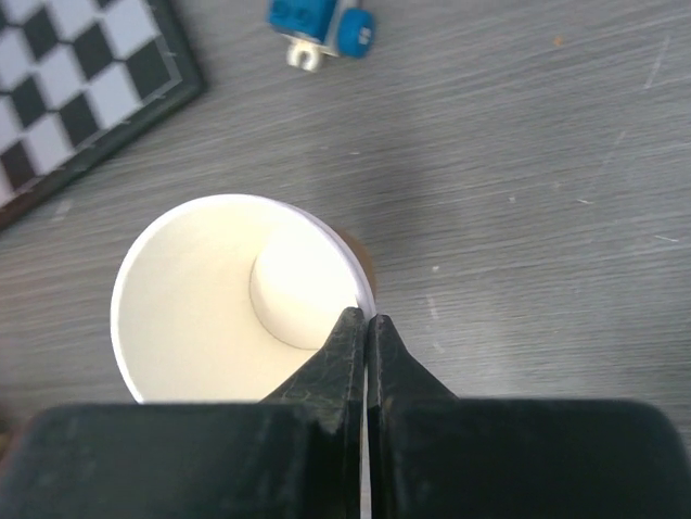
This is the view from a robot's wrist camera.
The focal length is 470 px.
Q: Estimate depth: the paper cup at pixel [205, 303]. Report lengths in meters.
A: 0.184 meters.
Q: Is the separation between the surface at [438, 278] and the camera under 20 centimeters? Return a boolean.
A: False
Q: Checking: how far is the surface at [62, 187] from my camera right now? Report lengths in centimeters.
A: 38.5 centimeters.
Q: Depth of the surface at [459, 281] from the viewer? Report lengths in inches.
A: 11.5 inches.
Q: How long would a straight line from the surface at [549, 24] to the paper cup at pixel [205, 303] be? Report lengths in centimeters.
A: 24.1 centimeters.
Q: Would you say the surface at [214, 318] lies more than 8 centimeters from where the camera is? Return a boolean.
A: True
